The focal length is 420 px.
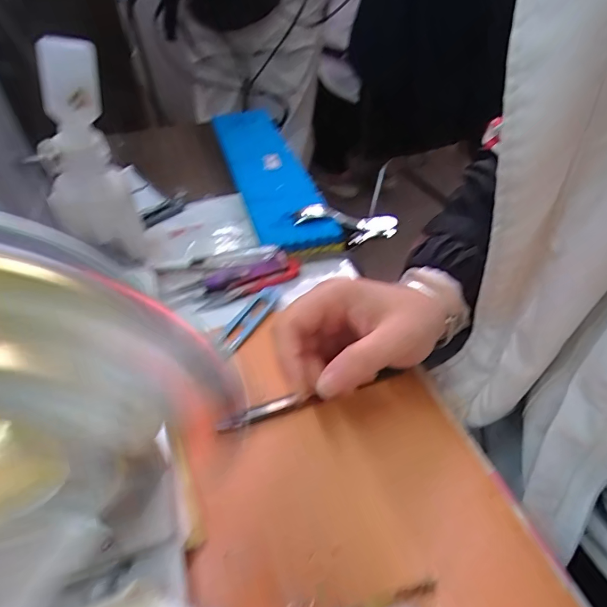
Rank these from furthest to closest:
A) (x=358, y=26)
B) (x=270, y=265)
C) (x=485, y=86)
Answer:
1. (x=485, y=86)
2. (x=358, y=26)
3. (x=270, y=265)

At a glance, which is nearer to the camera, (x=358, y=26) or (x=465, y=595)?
(x=465, y=595)

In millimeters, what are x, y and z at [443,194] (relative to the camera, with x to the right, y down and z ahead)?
(614, -481, 1856)

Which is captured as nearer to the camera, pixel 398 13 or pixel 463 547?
pixel 463 547

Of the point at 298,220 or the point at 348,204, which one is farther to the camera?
the point at 348,204

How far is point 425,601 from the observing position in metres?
0.209

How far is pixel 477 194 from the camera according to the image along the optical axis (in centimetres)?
34.2

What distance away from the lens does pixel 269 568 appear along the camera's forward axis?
22.3cm

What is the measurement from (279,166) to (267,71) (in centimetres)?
59.5

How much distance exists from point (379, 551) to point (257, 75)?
1006 millimetres

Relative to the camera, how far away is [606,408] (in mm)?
207

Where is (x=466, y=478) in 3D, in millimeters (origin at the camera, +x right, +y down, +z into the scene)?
(99, 106, 255)

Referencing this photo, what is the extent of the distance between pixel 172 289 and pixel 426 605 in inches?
11.70

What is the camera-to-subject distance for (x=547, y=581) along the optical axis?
22.0cm

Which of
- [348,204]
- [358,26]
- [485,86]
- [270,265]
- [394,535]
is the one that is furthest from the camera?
[348,204]

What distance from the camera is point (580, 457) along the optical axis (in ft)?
0.754

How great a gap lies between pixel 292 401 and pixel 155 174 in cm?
48.4

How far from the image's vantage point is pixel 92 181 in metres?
0.336

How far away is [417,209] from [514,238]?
1698 millimetres

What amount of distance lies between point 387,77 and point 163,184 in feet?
2.646

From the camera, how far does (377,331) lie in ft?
0.804

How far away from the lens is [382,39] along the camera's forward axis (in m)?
1.069

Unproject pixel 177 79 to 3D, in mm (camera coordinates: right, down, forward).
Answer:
(-316, -563, 1062)
